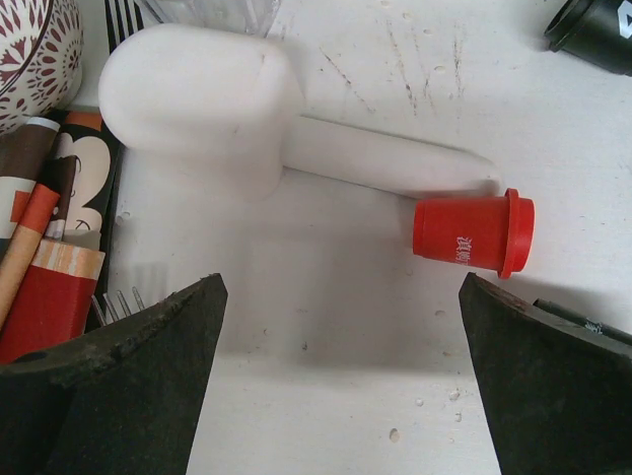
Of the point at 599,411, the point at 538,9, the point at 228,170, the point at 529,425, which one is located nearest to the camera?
the point at 599,411

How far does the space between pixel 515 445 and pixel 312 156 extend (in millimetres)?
135

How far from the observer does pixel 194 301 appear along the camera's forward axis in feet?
0.384

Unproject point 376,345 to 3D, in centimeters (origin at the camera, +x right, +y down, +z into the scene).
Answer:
(2.6, 4.7, 17.1)

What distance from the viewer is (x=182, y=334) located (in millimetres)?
106

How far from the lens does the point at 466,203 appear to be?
0.155 metres

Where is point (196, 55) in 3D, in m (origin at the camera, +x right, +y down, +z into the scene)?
(-0.052, -0.078, 0.170)

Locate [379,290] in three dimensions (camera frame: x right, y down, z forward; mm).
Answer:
(28, 24, 177)

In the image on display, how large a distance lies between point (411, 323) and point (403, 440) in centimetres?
4.7

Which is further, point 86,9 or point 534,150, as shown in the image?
point 86,9

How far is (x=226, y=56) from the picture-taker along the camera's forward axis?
16.9cm

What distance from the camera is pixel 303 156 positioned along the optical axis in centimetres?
18.6

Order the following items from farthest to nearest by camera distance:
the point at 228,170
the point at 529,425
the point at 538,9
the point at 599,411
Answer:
the point at 538,9
the point at 228,170
the point at 529,425
the point at 599,411

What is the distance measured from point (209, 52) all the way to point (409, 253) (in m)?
0.124

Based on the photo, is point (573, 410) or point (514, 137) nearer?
point (573, 410)

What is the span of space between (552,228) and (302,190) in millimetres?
115

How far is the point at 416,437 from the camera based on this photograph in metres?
0.160

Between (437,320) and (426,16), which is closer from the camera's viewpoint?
(437,320)

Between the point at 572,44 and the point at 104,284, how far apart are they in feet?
0.808

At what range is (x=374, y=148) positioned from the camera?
7.11 inches

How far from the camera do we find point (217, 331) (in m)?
0.139

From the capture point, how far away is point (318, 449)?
16.3 cm
